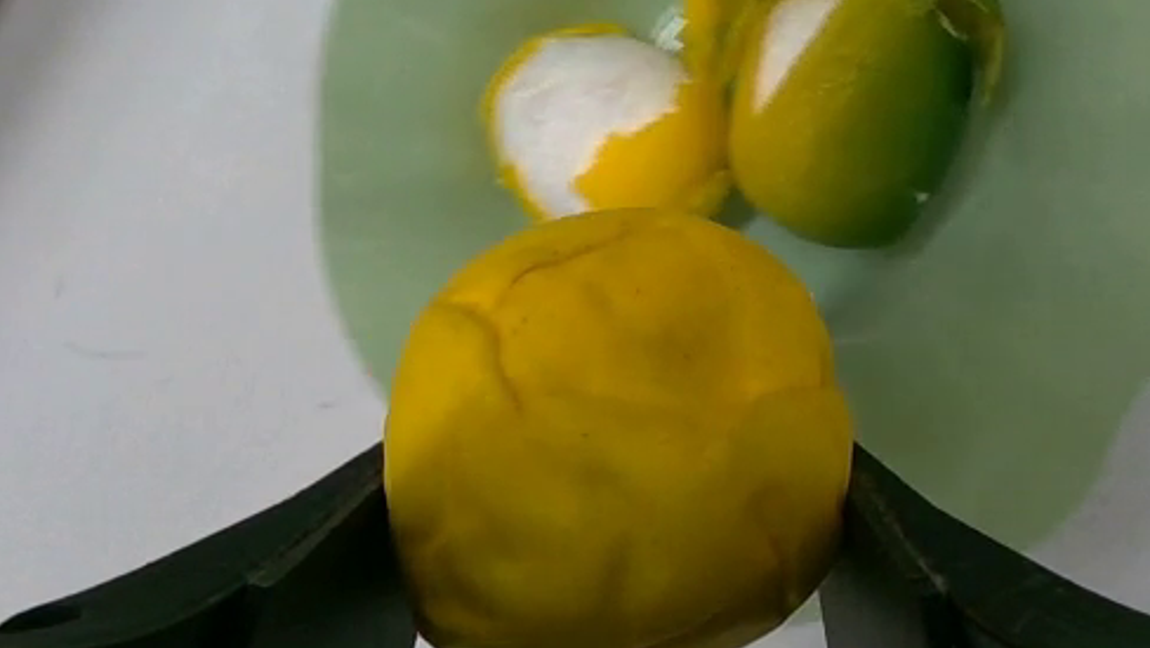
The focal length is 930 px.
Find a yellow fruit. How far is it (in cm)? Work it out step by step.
Location: (618, 432)
Edge pixels: (388, 491), (841, 400)
Span in the image = √((841 − 388)² + (491 − 400)²) = 462 px
Physical span ≈ 5.8 cm
Distance = focal length × physical span / span in the image = 930 × 5.8 / 462 = 11.7 cm
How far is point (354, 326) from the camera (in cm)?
26.2
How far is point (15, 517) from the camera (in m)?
0.40
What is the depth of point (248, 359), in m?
0.35
